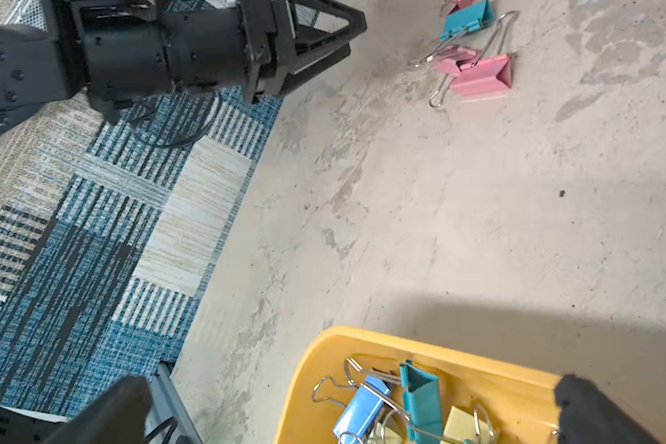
Tell me if the teal clip @ 423,402 is on the right or left side of the gripper as shown in the photo.
Answer: Right
Which horizontal direction should the blue clip @ 478,14 be moved so that it is in the centre of the image, not off to one side?
Answer: Left
Benchmarked against the teal clip @ 423,402, is the blue clip @ 478,14 farther or closer from the viewer's standpoint?
Answer: Farther
If the teal clip @ 423,402 were slid to the blue clip @ 478,14, which way would it move in the image, down or up?
Answer: Up
